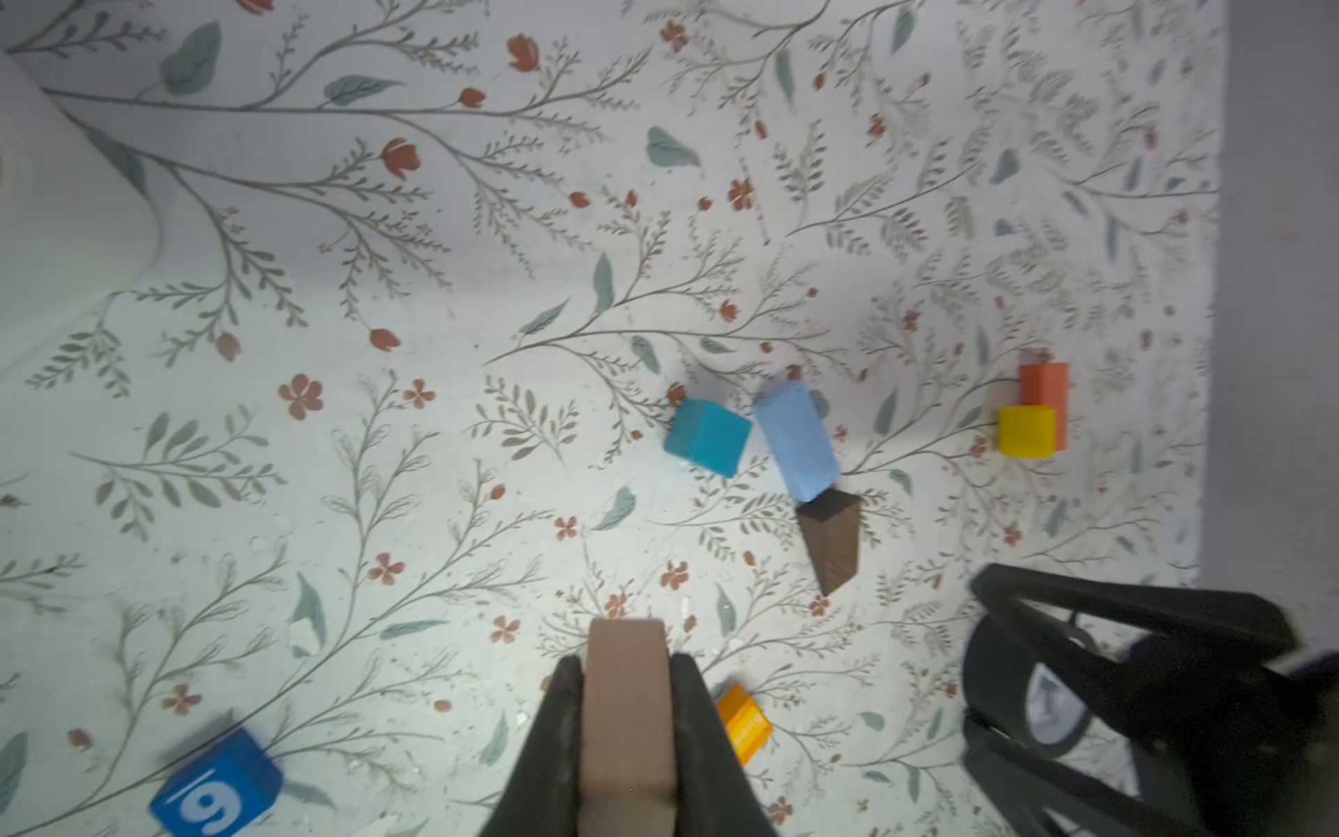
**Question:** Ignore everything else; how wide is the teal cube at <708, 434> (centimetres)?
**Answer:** about 3.8 centimetres

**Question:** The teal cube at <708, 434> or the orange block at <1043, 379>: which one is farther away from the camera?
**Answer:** the orange block

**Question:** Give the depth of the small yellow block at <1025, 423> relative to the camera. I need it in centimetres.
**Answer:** about 32.4 centimetres

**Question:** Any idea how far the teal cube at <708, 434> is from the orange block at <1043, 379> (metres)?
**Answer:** about 0.277 metres

